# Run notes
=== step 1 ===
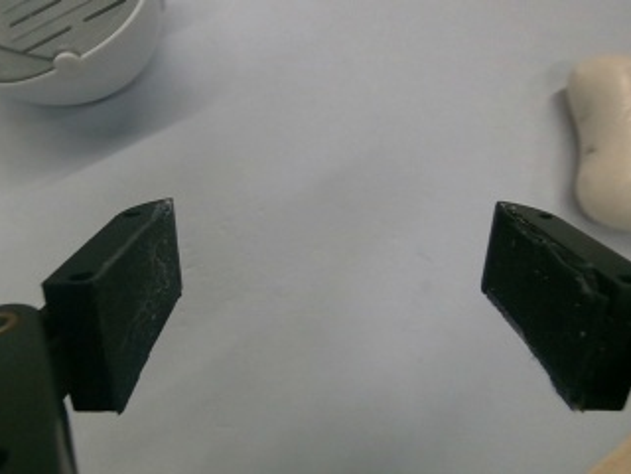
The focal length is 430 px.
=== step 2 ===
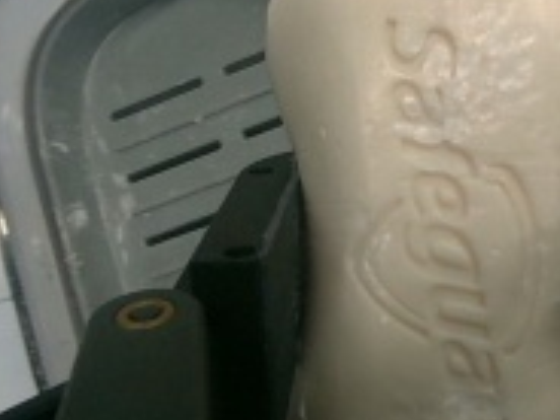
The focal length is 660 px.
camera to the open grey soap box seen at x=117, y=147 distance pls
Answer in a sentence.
The open grey soap box seen at x=117, y=147 has a depth from the camera of 0.173 metres.
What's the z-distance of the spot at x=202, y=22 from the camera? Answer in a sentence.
The distance between the lens and the spot at x=202, y=22 is 0.169 metres.
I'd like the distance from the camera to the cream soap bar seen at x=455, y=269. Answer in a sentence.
The cream soap bar seen at x=455, y=269 is at a depth of 0.081 metres.
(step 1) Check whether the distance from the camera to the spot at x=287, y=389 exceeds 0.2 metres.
No
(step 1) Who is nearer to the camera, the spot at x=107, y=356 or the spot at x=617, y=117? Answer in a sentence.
From the camera's viewpoint, the closer of the spot at x=107, y=356 and the spot at x=617, y=117 is the spot at x=107, y=356.
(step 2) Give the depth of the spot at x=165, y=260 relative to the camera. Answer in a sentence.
The spot at x=165, y=260 lies at roughly 0.168 metres from the camera.
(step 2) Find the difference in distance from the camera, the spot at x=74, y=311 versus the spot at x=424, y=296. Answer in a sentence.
The front-to-back separation from the spot at x=424, y=296 back to the spot at x=74, y=311 is 0.078 metres.
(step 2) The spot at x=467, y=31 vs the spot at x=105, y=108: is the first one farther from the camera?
No
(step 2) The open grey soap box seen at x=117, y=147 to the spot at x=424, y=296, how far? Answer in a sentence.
Going straight from the open grey soap box seen at x=117, y=147 to the spot at x=424, y=296 covers 0.111 metres.
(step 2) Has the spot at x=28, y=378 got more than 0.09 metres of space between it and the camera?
Yes
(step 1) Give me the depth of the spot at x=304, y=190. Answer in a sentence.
From the look of it, the spot at x=304, y=190 is 0.200 metres from the camera.
